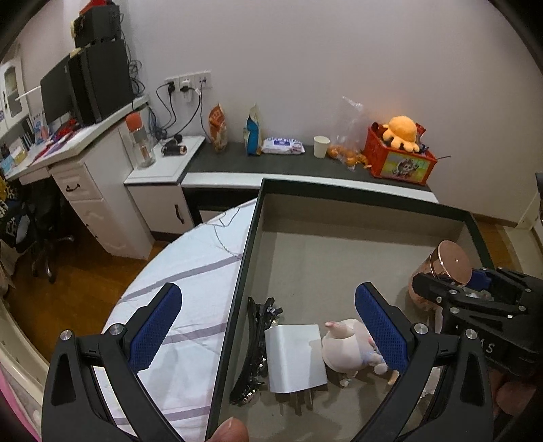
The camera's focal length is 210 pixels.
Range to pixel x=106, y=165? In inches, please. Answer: ~26.0 inches
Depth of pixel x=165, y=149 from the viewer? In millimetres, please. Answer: ~869 millimetres
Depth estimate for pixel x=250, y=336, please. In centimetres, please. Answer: ~15.6 centimetres
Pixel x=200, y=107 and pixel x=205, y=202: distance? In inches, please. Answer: ~19.4 inches
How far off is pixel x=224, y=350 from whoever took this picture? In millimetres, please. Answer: ~104 millimetres
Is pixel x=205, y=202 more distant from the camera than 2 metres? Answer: no
